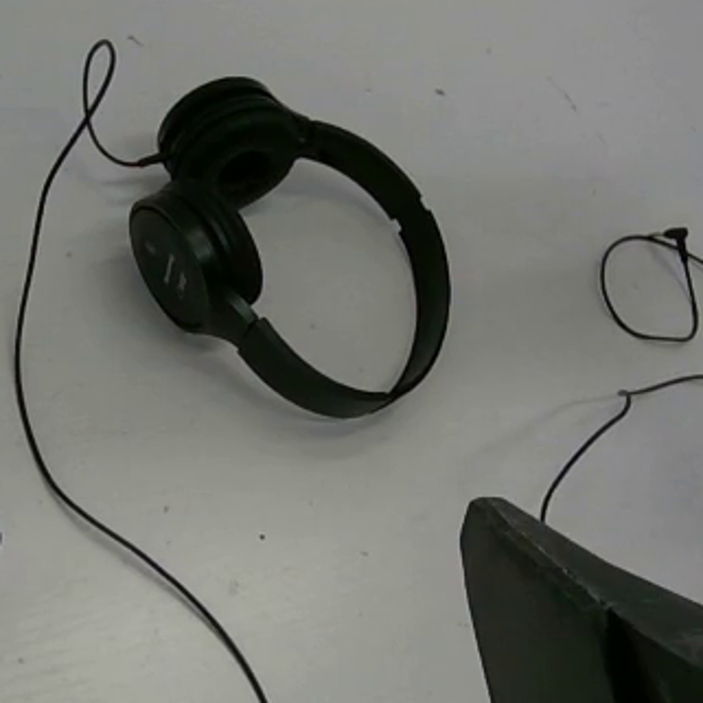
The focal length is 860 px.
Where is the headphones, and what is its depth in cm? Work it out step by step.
Pixel: (231, 141)
Edge pixels: (158, 155), (438, 347)
Apparent span = √((438 − 158)² + (347 − 155)²) = 340 px
Real span ≈ 17.4 cm
Depth = focal length × real span / apparent span = 860 × 17.4 / 340 = 44.0 cm
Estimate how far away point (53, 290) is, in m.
0.41
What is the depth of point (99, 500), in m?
0.37
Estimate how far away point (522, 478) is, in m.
0.45
